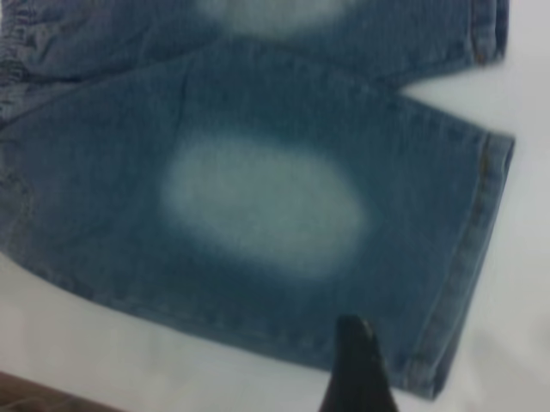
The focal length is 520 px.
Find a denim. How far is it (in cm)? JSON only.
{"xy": [239, 190], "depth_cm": 40.7}
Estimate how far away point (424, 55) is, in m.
0.38
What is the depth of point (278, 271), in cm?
38.4
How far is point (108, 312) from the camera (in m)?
0.44
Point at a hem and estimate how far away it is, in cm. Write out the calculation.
Position in the image: (423, 378)
Edge pixels: (414, 392), (512, 138)
Span in pixels = √((512 − 414)² + (392 − 138)²) = 272 px
Real span ≈ 17.7 cm
Depth = focal length × real span / span in pixels = 520 × 17.7 / 272 = 33.8 cm
